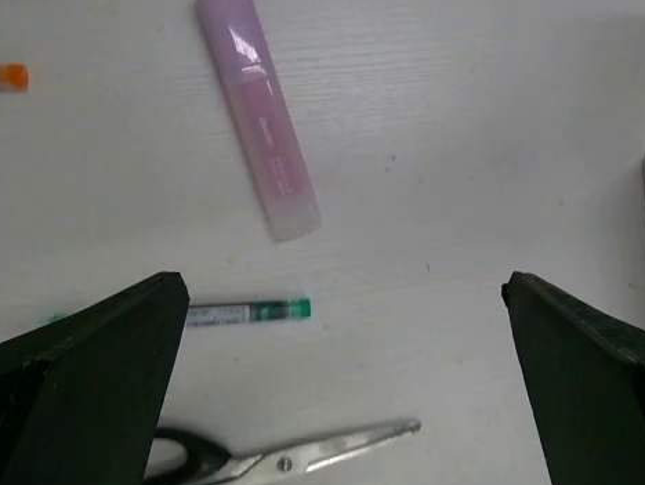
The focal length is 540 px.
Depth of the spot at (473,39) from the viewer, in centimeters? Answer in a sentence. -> The distance between the lens and the spot at (473,39) is 27.5 cm.
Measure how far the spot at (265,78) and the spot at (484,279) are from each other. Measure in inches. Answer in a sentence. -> The straight-line distance between the spot at (265,78) and the spot at (484,279) is 6.0 in.
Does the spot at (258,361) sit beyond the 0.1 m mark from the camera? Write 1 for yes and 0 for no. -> 1
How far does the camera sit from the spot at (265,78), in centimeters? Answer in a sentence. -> The spot at (265,78) has a depth from the camera of 24.6 cm.
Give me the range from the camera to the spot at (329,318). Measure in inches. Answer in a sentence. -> Relative to the camera, the spot at (329,318) sits at a depth of 10.6 in.
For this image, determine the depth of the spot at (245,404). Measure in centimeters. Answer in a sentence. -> Relative to the camera, the spot at (245,404) sits at a depth of 26.2 cm.
